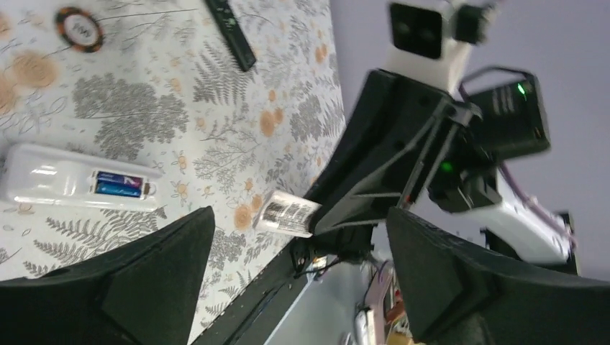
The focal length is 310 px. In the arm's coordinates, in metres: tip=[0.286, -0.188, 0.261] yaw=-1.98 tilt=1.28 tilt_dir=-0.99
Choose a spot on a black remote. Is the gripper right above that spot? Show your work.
Black remote: at (231, 32)
Spot straight below the gripper: (65, 204)
Offset right in the picture ≈ 0.201 m
Offset up in the picture ≈ 0.245 m
Picture right, in the arm's axes = (cos(yaw), sin(yaw)) = (cos(-1.98), sin(-1.98)) = (-0.398, -0.917)
Picture up, in the arm's axes = (-sin(yaw), cos(yaw)) = (0.917, -0.398)
Move = offset right × picture right + offset up × picture up = 0.201 × (-0.398, -0.917) + 0.245 × (0.917, -0.398) = (0.145, -0.282) m
Goal = tip + move = (0.286, -0.188) + (0.145, -0.282) = (0.431, -0.470) m
Length of the move = √(0.145² + (-0.282)²) = 0.317 m
Lined up (within 0.02 m)? 0.317 ≥ 0.02, so no
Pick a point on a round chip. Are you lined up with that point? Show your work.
Round chip: at (78, 29)
Spot straight below the gripper: (65, 204)
Offset right in the picture ≈ 0.009 m
Offset up in the picture ≈ 0.162 m
Picture right, in the arm's axes = (cos(yaw), sin(yaw)) = (cos(-1.98), sin(-1.98)) = (-0.398, -0.917)
Picture up, in the arm's axes = (-sin(yaw), cos(yaw)) = (0.917, -0.398)
Move = offset right × picture right + offset up × picture up = 0.009 × (-0.398, -0.917) + 0.162 × (0.917, -0.398) = (0.145, -0.073) m
Goal = tip + move = (0.286, -0.188) + (0.145, -0.073) = (0.431, -0.261) m
Length of the move = √(0.145² + (-0.073)²) = 0.162 m
Lined up (within 0.02 m)? 0.162 ≥ 0.02, so no
